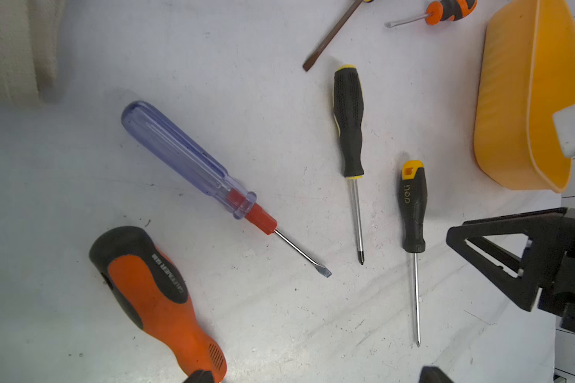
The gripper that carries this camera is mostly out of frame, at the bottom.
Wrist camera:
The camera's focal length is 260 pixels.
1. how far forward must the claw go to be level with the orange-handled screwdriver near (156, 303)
4.0 centimeters
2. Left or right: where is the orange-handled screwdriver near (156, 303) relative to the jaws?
left
